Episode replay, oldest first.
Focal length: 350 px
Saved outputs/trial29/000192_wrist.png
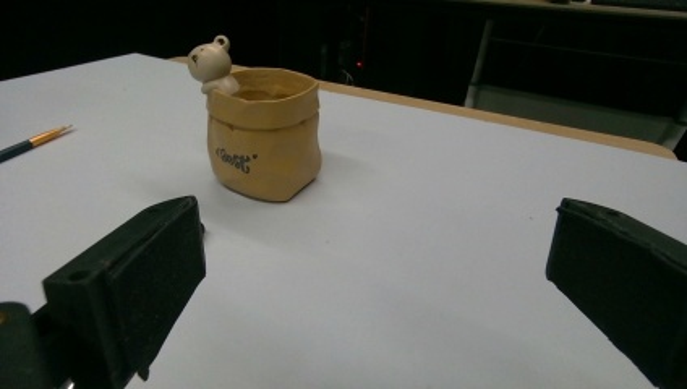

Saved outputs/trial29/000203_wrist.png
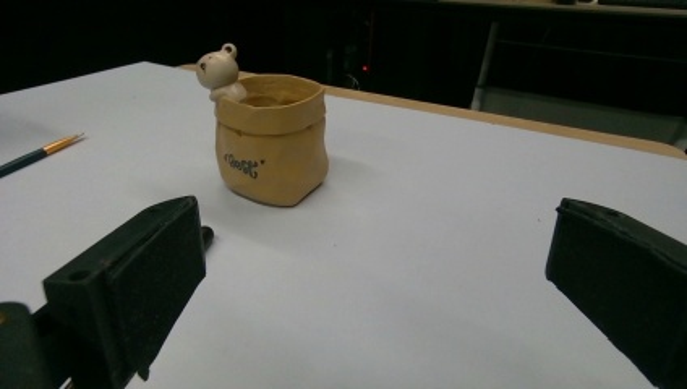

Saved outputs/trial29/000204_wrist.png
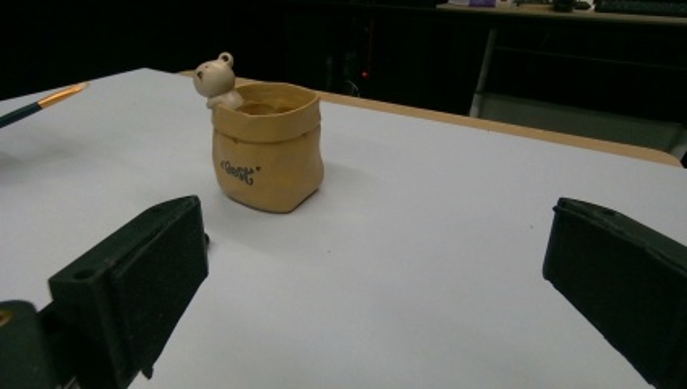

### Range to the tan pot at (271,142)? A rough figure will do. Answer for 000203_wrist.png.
228 mm.

